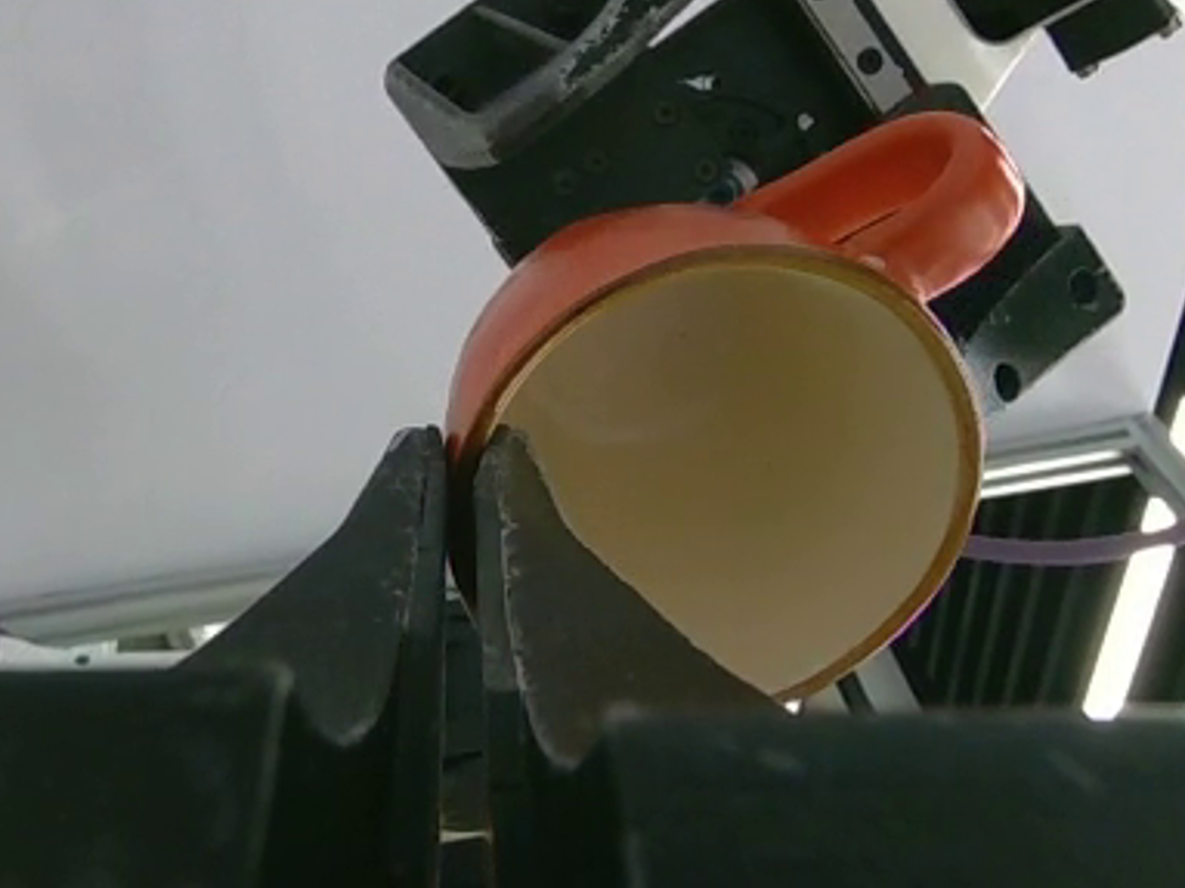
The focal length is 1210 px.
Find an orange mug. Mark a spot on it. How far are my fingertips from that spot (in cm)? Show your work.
Where the fingertips would meet: at (459, 457), depth ~ 14.9 cm
Orange mug: at (734, 391), depth ~ 14.8 cm
Forward = object depth - fingertip depth = 14.8 - 14.9 = -0.1 cm
Right of the fingertips ~ 3.4 cm
Down from the fingertips ~ -0.8 cm
Distance = sqrt(forward**2 + right**2 + down**2) = sqrt((-0.1)**2 + 3.4**2 + (-0.8)**2) = 3.5 cm
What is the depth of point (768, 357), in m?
0.145
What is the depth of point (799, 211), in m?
0.154
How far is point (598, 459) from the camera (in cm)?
15.1
